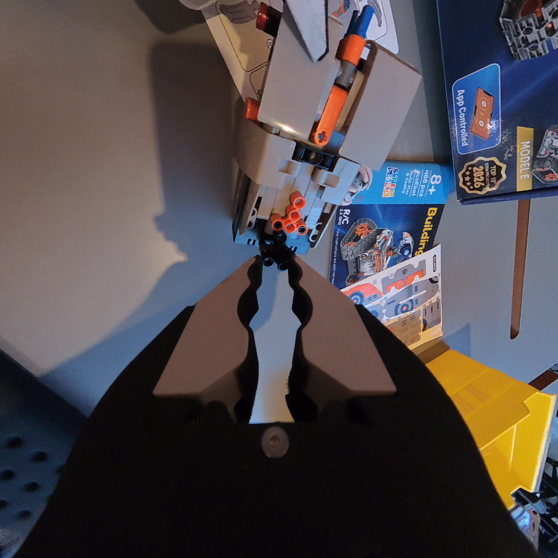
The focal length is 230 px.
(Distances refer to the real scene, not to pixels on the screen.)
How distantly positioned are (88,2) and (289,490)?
228 mm

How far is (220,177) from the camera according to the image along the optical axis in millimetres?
172

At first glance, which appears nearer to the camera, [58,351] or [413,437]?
[413,437]

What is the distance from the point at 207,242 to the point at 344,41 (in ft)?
0.46

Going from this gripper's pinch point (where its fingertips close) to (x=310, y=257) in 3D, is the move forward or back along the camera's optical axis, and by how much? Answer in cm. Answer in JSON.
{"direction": "forward", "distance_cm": 6.4}

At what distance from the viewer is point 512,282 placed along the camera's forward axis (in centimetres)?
32.6

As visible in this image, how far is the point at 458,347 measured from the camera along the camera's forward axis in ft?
1.11

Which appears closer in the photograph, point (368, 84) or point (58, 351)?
point (368, 84)

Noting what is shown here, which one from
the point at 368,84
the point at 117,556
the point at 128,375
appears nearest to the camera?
the point at 117,556

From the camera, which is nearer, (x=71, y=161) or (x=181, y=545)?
(x=181, y=545)

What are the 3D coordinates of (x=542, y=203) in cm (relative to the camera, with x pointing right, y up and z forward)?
(32.5, 9.3, 28.9)

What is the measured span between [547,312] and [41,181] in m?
0.64

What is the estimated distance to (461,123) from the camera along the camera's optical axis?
18.3 cm

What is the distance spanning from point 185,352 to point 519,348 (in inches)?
21.50

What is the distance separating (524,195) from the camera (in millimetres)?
185

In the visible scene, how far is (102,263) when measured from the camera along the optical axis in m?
0.17

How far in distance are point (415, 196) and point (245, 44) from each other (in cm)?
18.3

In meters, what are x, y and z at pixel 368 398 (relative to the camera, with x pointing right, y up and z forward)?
(0.024, -0.032, 0.062)

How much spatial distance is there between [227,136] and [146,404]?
169mm

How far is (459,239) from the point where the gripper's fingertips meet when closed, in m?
0.24

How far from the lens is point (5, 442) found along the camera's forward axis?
0.547ft

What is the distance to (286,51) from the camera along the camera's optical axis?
9.0 centimetres

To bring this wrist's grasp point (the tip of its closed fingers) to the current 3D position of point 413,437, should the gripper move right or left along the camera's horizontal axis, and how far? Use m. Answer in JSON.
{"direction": "right", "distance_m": 0.033}

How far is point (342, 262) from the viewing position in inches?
8.93

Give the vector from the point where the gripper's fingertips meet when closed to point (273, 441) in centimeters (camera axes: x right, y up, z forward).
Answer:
(0.0, -5.0, -10.1)

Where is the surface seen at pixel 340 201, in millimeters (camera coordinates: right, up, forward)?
(35, 44, 134)

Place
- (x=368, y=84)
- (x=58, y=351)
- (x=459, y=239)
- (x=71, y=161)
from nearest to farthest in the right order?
(x=368, y=84)
(x=71, y=161)
(x=58, y=351)
(x=459, y=239)
